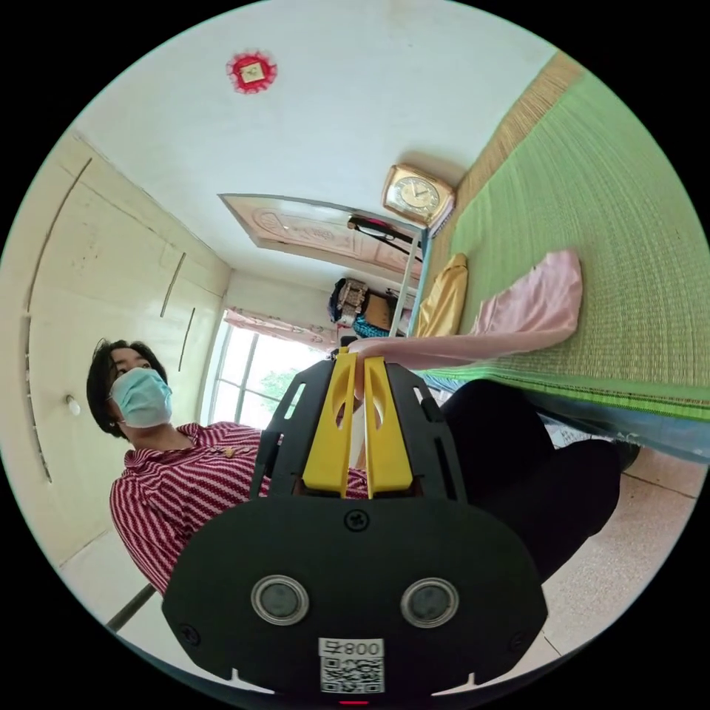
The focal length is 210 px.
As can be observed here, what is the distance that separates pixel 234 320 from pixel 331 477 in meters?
4.52

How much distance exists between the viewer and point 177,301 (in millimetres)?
2554

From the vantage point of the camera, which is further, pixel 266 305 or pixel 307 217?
pixel 266 305

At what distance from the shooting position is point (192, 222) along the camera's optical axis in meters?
1.95

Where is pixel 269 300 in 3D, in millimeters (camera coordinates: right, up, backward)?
(-1721, 1209, -3776)

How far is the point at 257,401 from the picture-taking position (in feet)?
13.12

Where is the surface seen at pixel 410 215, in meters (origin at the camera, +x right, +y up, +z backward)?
(0.398, 1.096, -1.307)

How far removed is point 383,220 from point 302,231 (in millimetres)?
1084

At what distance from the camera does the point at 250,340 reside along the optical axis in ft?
13.08

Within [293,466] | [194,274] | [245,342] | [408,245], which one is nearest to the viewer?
[293,466]

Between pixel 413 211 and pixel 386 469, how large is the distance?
1.69m

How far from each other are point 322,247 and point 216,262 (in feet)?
7.85

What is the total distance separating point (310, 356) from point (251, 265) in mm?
2085

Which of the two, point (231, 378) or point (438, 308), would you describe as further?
point (231, 378)

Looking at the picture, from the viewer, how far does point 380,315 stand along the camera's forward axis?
10.420 feet

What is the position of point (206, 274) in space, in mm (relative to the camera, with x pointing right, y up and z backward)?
(-2778, 1627, -3057)

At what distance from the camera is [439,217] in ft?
3.78

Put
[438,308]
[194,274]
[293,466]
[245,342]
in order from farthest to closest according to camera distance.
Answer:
[245,342]
[194,274]
[438,308]
[293,466]

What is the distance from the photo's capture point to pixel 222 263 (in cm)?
340.2

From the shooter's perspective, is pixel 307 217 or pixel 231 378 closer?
pixel 307 217

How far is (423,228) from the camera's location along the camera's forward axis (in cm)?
136.4

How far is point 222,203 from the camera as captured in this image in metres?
1.57

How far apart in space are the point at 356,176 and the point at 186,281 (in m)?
3.21
